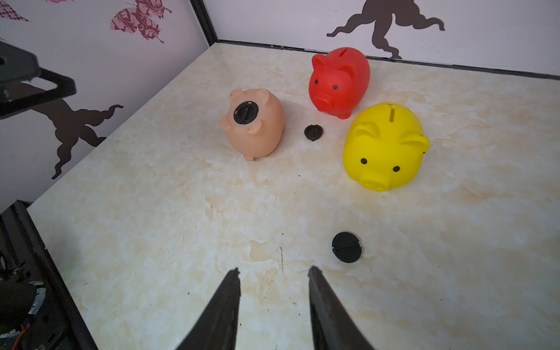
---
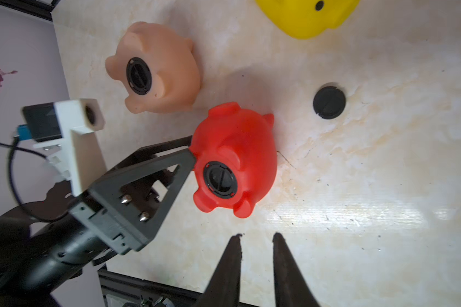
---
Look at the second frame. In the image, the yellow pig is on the right.
